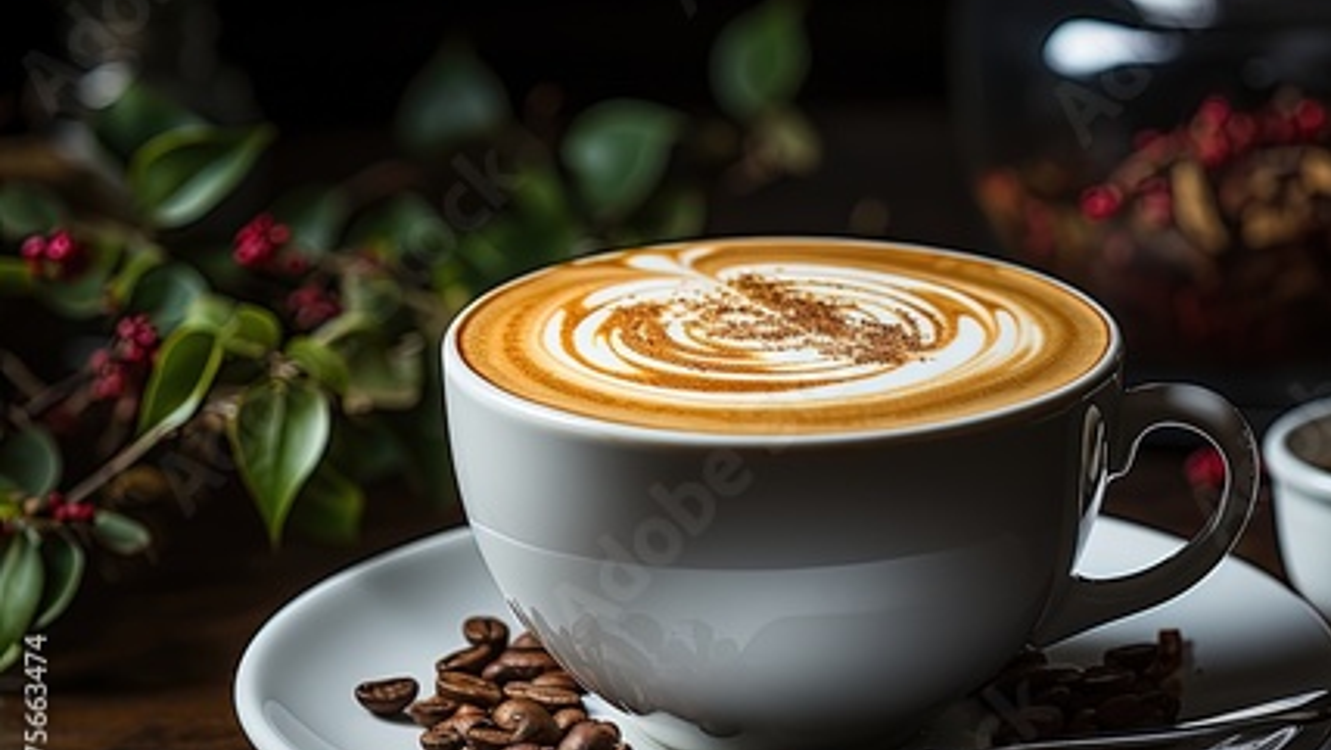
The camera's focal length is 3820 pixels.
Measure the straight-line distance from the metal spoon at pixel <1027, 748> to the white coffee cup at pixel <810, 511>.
My estimate is 0.050 meters.
